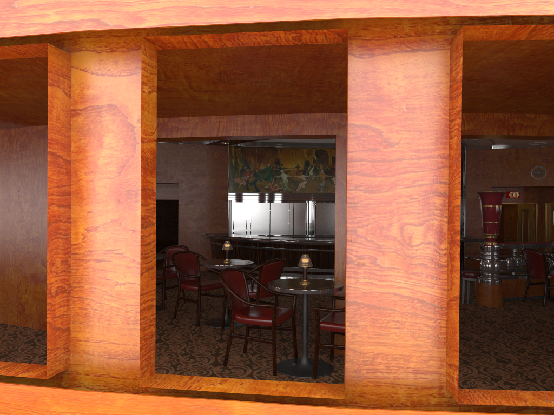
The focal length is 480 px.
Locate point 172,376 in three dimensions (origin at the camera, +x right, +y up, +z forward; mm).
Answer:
(-459, -712, 2102)

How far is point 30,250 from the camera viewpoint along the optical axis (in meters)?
5.36

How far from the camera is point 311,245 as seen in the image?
11.2 metres

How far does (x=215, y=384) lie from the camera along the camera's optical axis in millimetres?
2009

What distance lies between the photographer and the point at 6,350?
4.51 metres

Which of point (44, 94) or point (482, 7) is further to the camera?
point (44, 94)

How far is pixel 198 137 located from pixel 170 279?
764 cm

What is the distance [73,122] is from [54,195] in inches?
14.0

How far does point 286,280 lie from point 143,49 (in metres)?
2.69

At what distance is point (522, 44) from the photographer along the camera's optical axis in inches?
102

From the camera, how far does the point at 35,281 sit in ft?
17.5

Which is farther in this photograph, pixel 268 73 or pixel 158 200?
pixel 158 200

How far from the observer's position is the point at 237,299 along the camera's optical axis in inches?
156

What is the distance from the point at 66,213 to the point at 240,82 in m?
1.69

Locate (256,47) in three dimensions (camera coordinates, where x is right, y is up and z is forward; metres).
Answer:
(-0.11, 0.93, 2.66)

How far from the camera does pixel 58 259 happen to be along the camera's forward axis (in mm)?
2122

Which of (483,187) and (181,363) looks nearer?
(181,363)

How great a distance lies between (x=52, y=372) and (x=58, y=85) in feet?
4.12

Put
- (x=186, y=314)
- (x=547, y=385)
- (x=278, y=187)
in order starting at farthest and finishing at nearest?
(x=278, y=187), (x=186, y=314), (x=547, y=385)

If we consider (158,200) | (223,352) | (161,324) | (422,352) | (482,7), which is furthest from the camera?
(158,200)

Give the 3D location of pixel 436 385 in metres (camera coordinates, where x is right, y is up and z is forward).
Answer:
(0.66, -0.71, 1.99)

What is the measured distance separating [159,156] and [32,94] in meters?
9.47

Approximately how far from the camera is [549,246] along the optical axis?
7.49 m
